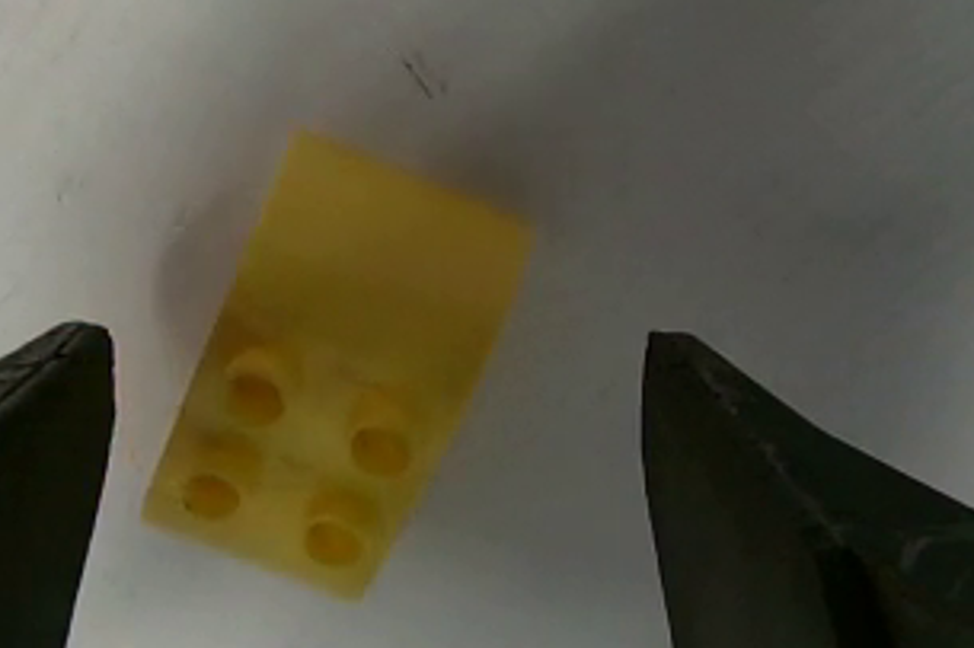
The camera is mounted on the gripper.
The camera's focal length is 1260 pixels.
Give the pixel coordinates of a yellow brick.

[346, 362]

